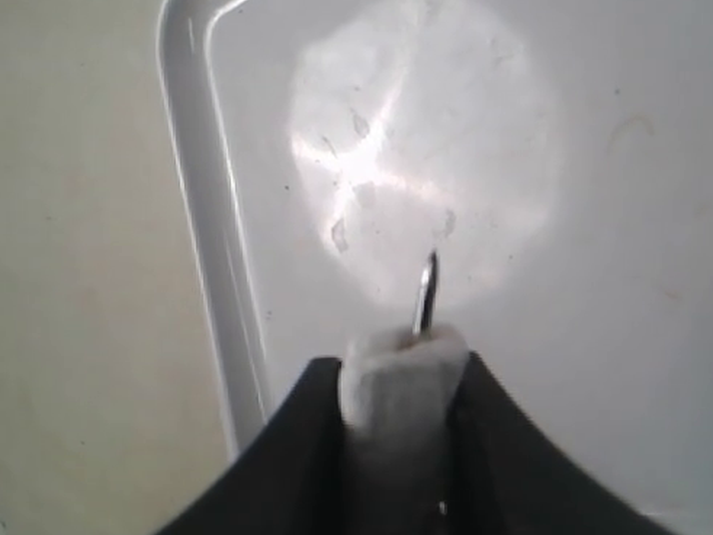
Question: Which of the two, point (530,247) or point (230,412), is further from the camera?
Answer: Point (230,412).

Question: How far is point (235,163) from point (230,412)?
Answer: 8.8 cm.

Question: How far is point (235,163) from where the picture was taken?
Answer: 25.3 cm.

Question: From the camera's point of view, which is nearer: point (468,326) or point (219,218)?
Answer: Point (468,326).

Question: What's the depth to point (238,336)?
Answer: 25.9 cm.

